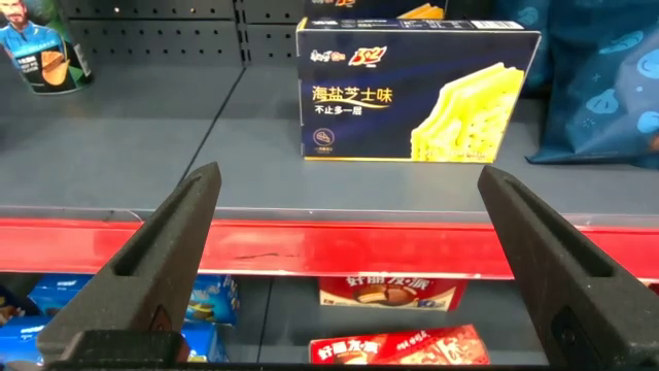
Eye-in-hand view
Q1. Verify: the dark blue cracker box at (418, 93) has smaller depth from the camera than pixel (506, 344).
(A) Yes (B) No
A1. (A) Yes

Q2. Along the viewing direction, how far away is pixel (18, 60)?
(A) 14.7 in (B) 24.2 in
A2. (A) 14.7 in

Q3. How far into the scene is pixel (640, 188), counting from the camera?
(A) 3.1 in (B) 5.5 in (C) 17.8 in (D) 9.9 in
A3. (D) 9.9 in

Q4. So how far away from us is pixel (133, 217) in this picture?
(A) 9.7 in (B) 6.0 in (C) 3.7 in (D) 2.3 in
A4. (A) 9.7 in

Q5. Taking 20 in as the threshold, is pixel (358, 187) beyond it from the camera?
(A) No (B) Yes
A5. (A) No

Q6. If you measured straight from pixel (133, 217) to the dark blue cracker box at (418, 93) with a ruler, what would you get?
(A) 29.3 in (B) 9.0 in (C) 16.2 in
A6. (B) 9.0 in

